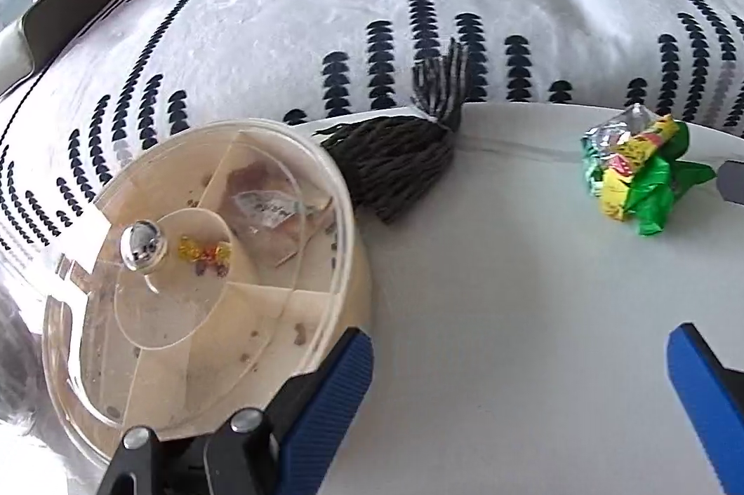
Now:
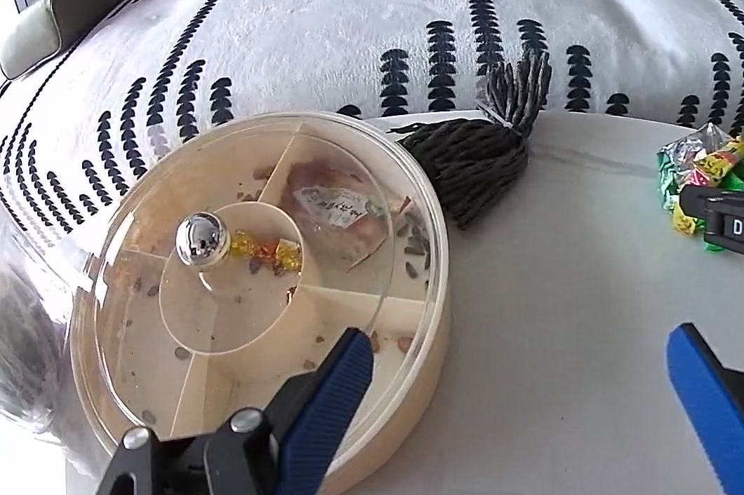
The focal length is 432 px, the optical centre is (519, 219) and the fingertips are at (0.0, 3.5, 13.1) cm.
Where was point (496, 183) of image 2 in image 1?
[420, 176]
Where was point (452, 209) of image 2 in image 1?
[373, 205]
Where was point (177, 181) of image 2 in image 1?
[131, 193]
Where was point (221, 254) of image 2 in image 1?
[159, 258]
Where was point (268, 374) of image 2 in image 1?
[208, 367]
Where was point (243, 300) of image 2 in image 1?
[188, 300]
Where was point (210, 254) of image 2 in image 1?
[150, 257]
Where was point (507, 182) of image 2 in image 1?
[432, 176]
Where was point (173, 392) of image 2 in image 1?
[126, 386]
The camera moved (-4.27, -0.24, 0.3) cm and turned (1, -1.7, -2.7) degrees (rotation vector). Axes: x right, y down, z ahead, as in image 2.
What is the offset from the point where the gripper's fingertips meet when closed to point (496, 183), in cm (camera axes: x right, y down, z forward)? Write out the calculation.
Match in image 1: (420, 176)
Lens distortion: small
With the camera's turn undone = (420, 176) rotated by (-1, 1.7, 2.7) degrees = (435, 180)
Parallax in x = 435 - 496 = -61 px
Pixels from centre = 435 - 519 = -84 px
Depth = (focal length · move right - pixels from centre · move ahead) / parallax = (432 · (-4.27) - (-84) · 0.3) / (-61) = (-1844.64 - (-25.2)) / (-61) = -1819.44 / (-61) = 29.8 cm
Right of the camera = (x - centre x) · depth / focal length = (496 - 519) · 29.8 / 432 = -1.6 cm
Down from the camera = (y - centre y) · depth / focal length = (183 - 219) · 29.8 / 432 = -2.5 cm
Offset = (right, down, depth) - fingertips = (-1.6, -2.5, 29.8) - (0.0, 3.5, 13.1) = (-1.6, -6.0, 16.7) cm
If I closed now, would that point be between the fingertips? no
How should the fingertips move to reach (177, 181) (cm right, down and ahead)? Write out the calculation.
Match in image 1: (131, 193)
Lens distortion: too large to triangulate
Estimated depth ≈ 23.2 cm
Right of the camera ≈ -24.0 cm
Down from the camera ≈ -2.6 cm
Offset = (right, down, depth) - fingertips = (-24.0, -2.6, 23.2) - (0.0, 3.5, 13.1) = (-24.0, -6.1, 10.1) cm
If I closed now, would that point be between the fingertips? no
